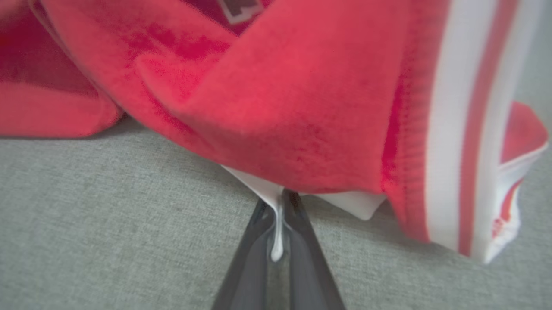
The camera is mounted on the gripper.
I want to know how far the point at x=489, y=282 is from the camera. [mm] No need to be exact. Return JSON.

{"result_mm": 81}

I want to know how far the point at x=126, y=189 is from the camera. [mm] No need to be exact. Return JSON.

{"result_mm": 99}

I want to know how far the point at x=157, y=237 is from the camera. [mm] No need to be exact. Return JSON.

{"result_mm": 87}

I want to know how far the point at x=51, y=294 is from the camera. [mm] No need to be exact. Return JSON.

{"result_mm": 81}

